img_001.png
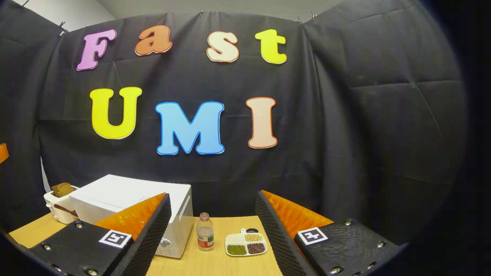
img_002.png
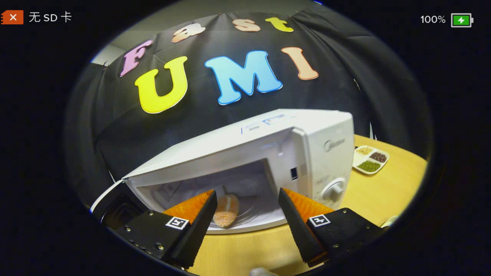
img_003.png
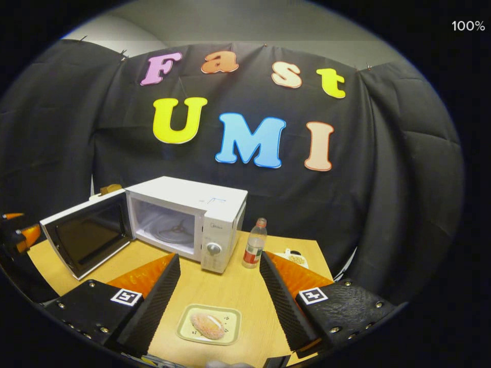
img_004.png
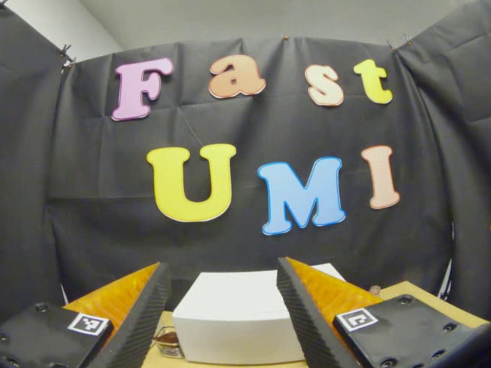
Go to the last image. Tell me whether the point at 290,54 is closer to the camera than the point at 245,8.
yes
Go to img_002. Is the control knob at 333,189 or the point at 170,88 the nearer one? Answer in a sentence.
Measured from the camera, the closer of the control knob at 333,189 and the point at 170,88 is the control knob at 333,189.
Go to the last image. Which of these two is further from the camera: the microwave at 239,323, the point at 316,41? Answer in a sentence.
Comparing the point at 316,41 and the microwave at 239,323, the more distant object is the point at 316,41.
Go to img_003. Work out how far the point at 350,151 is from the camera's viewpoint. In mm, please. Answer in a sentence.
Measured from the camera, the point at 350,151 is 775 mm away.
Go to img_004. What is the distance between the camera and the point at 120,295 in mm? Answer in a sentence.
The point at 120,295 lies at roughly 96 mm from the camera.
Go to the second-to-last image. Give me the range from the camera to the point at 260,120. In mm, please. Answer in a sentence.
From the lens, the point at 260,120 is about 781 mm away.
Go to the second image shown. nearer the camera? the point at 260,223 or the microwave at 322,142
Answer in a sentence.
In the depth comparison of the point at 260,223 and the microwave at 322,142, the closer one is the microwave at 322,142.
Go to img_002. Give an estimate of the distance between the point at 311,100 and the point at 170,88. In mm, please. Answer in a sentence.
The distance of the point at 311,100 from the point at 170,88 is about 729 mm.
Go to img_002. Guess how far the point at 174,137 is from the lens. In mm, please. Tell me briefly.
The point at 174,137 is at a depth of 505 mm.
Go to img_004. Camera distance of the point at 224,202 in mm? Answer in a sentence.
The distance from the camera to the point at 224,202 is 873 mm.
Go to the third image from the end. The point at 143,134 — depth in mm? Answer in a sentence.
Looking through the camera, the point at 143,134 is about 464 mm away.
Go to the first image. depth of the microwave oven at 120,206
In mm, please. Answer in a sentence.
The picture puts the microwave oven at 120,206 at a depth of 371 mm.
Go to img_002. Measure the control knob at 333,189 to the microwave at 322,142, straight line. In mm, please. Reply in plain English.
Straight-line distance, the control knob at 333,189 to the microwave at 322,142: 91 mm.
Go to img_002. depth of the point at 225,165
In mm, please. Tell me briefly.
The point at 225,165 sits 144 mm from the camera.
